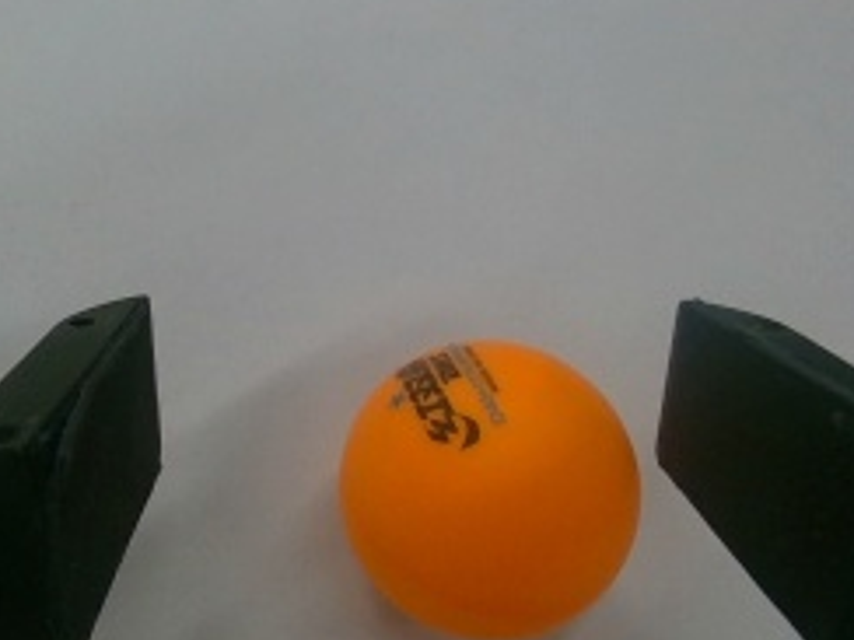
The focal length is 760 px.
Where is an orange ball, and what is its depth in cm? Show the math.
Location: (488, 459)
Edge pixels: (341, 491), (638, 491)
Size in pixels = 638 - 341 = 297 px
Physical size ≈ 3.8 cm
Depth = focal length * physical size / size in pixels = 760 * 3.8 / 297 = 9.7 cm
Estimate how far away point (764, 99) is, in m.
0.178
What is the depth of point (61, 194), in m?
0.145
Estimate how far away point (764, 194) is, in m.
0.164
